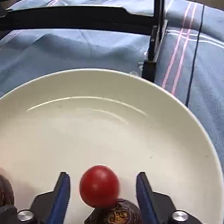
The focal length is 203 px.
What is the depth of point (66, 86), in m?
0.22
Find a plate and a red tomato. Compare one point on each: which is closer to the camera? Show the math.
Plate: at (102, 116), depth ≈ 21.3 cm
Red tomato: at (98, 190), depth ≈ 12.7 cm
Compare the depths: 12.7 < 21.3
Answer: red tomato
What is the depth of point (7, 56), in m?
0.32
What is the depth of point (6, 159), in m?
0.20
